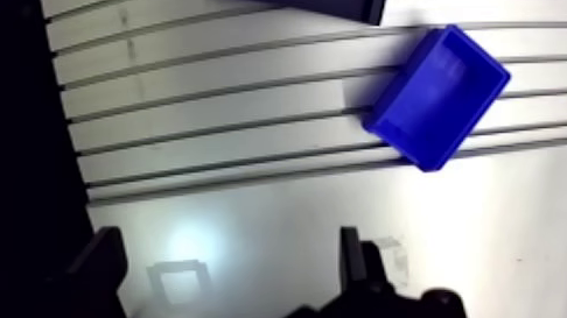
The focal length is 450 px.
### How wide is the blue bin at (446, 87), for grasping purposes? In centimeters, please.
approximately 11.3 cm

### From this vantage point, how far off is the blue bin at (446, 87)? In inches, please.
approximately 22.5 in

